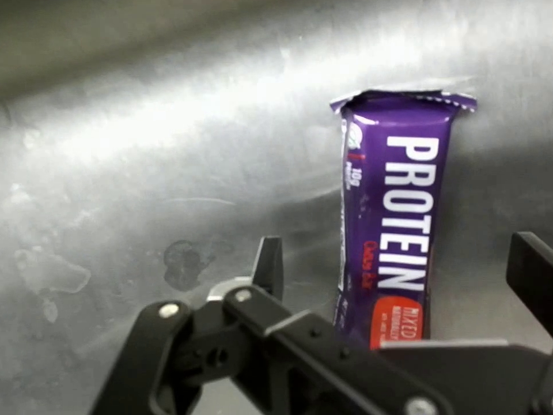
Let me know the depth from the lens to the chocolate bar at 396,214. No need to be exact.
148 mm
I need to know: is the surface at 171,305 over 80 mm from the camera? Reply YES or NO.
YES
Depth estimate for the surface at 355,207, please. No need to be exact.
153 mm
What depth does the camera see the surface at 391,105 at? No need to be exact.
142 mm
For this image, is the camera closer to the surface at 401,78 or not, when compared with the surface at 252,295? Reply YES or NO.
NO
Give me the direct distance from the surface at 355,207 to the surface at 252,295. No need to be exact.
58 mm
